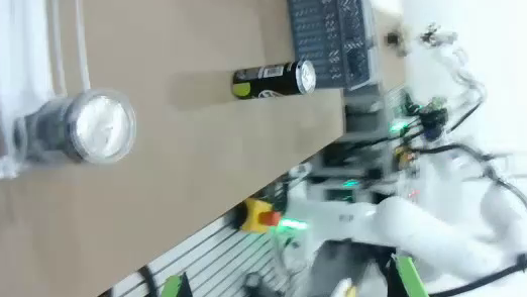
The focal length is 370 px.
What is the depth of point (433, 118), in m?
1.05
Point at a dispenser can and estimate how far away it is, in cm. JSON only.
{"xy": [94, 125], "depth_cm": 24.3}
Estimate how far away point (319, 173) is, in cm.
287.4
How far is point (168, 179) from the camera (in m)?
0.51
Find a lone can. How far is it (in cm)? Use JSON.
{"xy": [275, 79], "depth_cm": 59.7}
